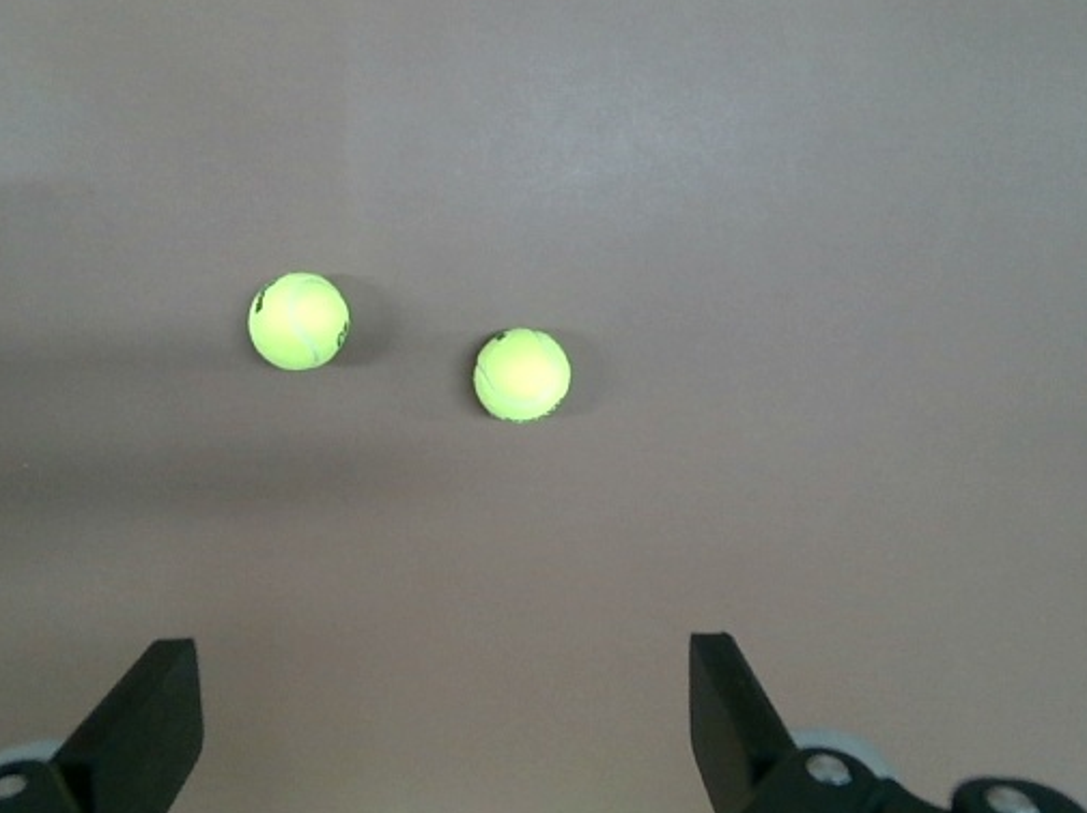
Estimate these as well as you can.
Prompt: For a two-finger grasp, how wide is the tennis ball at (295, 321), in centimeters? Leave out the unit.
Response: 6.5

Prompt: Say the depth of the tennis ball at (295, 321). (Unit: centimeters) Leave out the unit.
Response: 54.7

